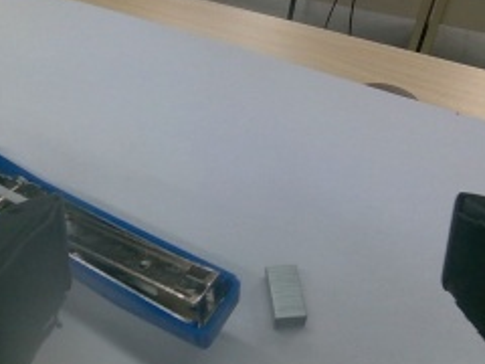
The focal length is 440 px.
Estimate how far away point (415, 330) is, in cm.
16.9
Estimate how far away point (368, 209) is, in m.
0.21
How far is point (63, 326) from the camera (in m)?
0.17
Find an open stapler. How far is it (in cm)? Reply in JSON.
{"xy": [134, 263], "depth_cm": 15.1}
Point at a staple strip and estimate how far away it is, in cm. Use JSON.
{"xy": [283, 296], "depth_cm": 17.5}
